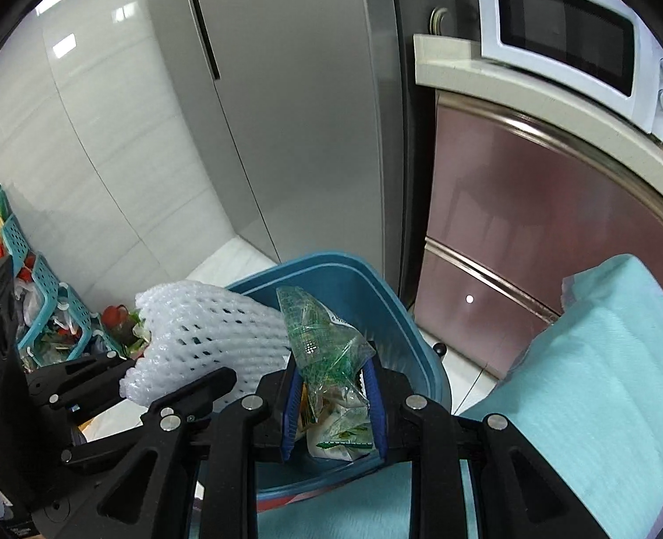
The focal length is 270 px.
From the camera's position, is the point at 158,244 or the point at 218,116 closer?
the point at 218,116

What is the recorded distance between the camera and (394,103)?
38.1 cm

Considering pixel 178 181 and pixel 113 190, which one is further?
pixel 178 181

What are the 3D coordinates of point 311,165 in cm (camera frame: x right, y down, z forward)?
(-4.4, -23.0, 57.2)

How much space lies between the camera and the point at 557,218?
321 mm

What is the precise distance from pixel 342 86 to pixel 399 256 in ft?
1.367

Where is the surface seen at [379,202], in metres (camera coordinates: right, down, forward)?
(0.092, -0.128, 0.506)

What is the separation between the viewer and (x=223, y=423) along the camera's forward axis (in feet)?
0.203

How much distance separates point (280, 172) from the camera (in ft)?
2.221

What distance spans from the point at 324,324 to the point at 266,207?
823mm

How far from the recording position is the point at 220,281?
1.256m

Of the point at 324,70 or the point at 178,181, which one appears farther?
the point at 178,181

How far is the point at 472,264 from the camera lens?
0.535m

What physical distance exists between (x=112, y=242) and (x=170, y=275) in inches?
15.15

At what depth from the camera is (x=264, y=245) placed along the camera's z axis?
113.4 cm

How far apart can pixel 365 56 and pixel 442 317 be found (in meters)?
0.674

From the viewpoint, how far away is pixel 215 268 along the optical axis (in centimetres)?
131.7
